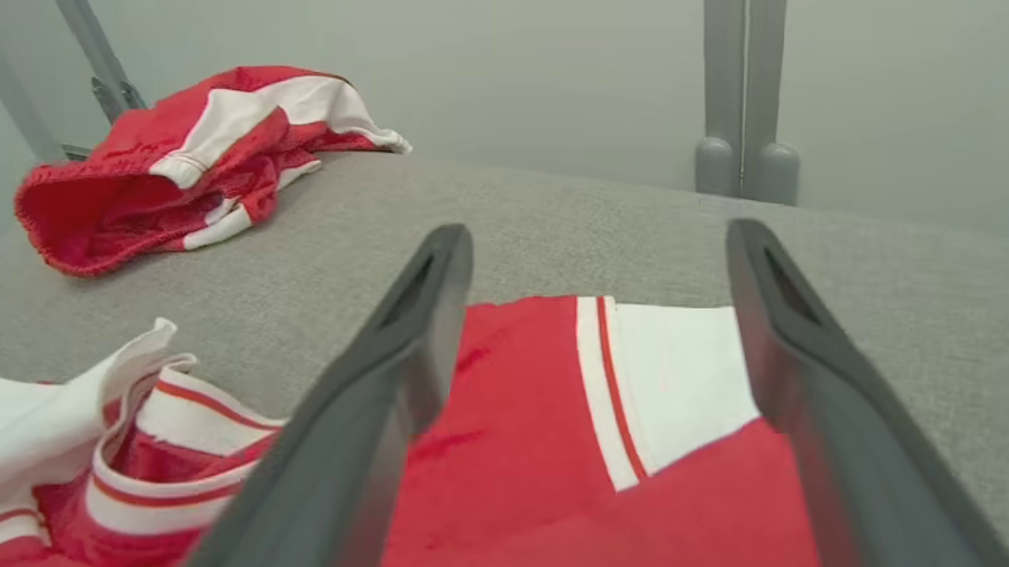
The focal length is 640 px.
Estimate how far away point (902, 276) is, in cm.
29.2
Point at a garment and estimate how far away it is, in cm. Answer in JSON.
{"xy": [177, 182], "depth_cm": 34.6}
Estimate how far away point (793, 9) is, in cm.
56.2
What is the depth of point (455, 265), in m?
0.102
